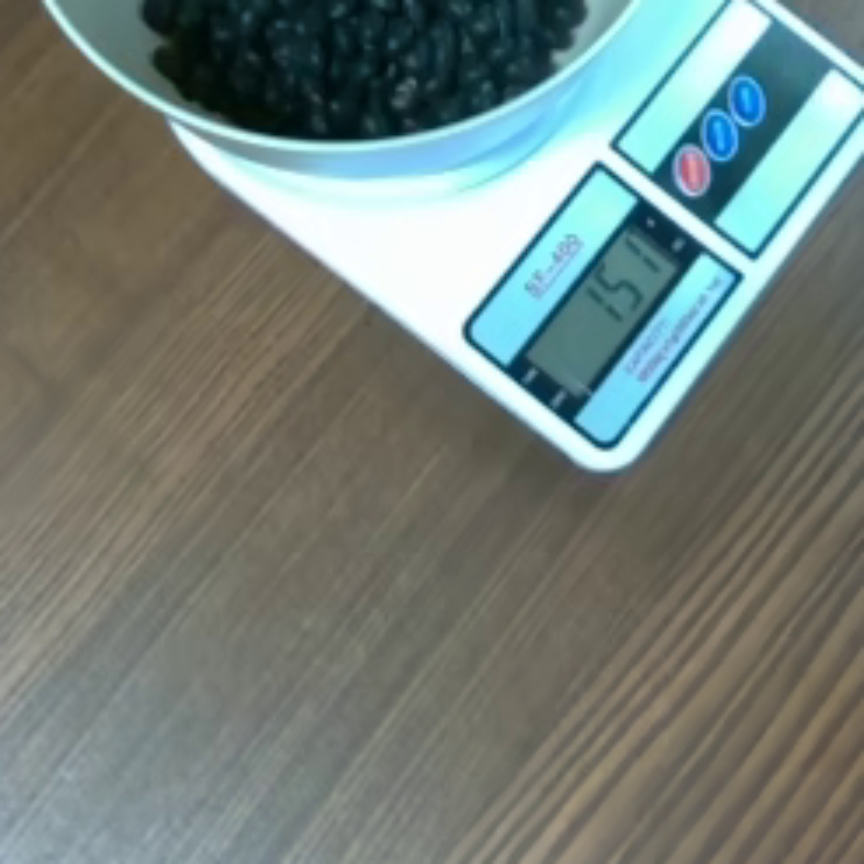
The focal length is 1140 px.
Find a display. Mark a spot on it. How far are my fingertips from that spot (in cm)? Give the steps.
Where the fingertips would meet: at (437, 692), depth ≈ 9.5 cm
Display: at (620, 292), depth ≈ 33.3 cm
Ahead = object depth - fingertip depth = 33.3 - 9.5 = 23.8 cm
Right of the fingertips ≈ 5.1 cm
Down from the fingertips ≈ -3.3 cm
Total distance = √(ahead² + right² + down²) = √(23.8² + 5.1² + (-3.3)²) = 24.6 cm
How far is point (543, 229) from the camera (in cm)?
33.4
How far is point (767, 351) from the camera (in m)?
0.347
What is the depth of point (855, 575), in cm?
33.0
